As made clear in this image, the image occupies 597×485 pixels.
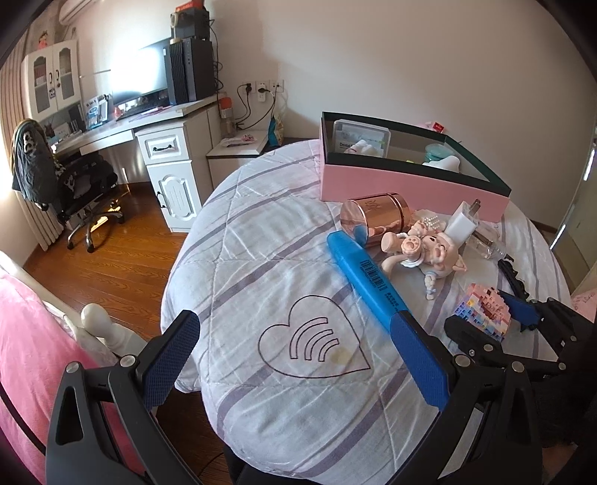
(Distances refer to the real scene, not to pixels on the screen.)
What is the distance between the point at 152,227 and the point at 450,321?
162.0 cm

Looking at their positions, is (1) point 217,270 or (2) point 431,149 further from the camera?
(2) point 431,149

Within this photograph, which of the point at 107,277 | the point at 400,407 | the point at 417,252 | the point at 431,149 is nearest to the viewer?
the point at 400,407

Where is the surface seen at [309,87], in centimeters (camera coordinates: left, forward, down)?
(-9.8, 112.8, -93.2)

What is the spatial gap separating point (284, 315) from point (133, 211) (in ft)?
6.128

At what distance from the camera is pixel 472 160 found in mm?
295

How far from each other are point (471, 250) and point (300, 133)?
4.428 feet

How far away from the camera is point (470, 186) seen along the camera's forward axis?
218 mm

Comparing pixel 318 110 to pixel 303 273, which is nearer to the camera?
pixel 303 273

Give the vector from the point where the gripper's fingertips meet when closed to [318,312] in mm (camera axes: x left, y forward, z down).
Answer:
(-17, 22, 11)

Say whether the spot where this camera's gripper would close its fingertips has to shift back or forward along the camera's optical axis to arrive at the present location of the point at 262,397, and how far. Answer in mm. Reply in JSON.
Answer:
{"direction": "back", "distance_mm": 19}

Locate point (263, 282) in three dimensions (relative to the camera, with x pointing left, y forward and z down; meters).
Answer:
(0.022, 0.171, 0.028)

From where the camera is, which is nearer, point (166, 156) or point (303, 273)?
point (303, 273)

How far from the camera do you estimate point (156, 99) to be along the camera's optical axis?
1.081 metres

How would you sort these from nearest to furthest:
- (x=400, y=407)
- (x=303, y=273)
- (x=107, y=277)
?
1. (x=400, y=407)
2. (x=303, y=273)
3. (x=107, y=277)

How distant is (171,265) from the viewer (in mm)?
1105

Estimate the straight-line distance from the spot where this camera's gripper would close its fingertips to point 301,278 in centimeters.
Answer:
4.5

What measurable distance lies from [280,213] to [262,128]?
1.308m

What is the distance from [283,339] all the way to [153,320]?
39.58 inches

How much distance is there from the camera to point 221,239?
0.204m

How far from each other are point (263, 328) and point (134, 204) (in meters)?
1.976

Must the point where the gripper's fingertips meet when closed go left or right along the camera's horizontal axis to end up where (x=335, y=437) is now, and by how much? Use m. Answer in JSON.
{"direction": "right", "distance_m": 0.024}

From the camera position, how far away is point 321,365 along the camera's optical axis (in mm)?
124

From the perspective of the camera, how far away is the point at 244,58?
39.69 inches

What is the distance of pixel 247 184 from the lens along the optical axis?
0.277 metres

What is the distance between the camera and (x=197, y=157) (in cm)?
101.5

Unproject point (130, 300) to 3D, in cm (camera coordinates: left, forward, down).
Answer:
(82.8, 93.1, 28.1)
